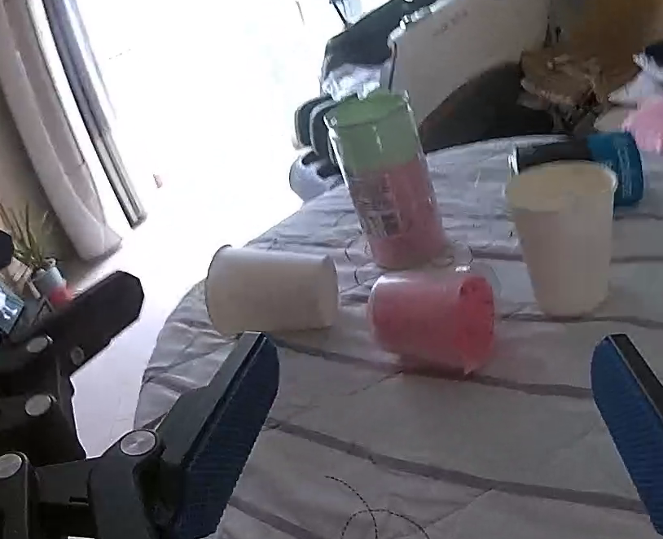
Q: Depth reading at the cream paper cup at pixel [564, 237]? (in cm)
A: Roughly 27.6 centimetres.
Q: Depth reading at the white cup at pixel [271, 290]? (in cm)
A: Roughly 36.8 centimetres.
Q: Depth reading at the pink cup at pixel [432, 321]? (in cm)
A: Roughly 28.4 centimetres.
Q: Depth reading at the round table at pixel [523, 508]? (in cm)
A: Roughly 21.6 centimetres.
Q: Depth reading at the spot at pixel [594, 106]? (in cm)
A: Roughly 149.3 centimetres.
